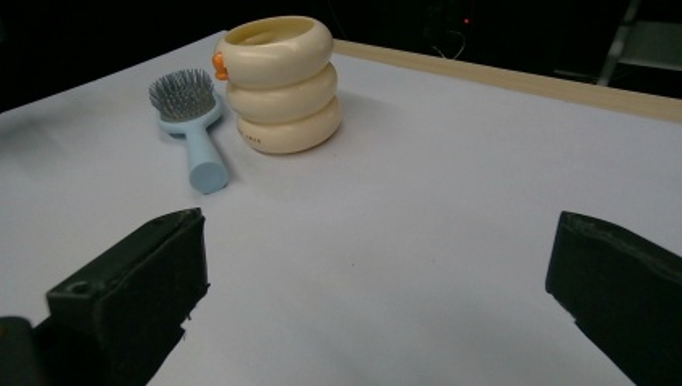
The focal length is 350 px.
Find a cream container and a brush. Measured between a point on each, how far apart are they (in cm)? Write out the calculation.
Cream container: pixel (274, 65), depth: about 26.8 cm
Brush: pixel (185, 100), depth: about 37.5 cm
Gap in the image plane: about 11.5 cm
Depth gap = 37.5 - 26.8 = 10.7 cm
Straight-line distance = sqrt(gap in the image plane^2 + depth gap^2) = sqrt(11.5^2 + 10.7^2) = 15.7 cm
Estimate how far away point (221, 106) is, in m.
0.39
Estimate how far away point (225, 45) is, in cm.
27.5
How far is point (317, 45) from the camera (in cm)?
27.9
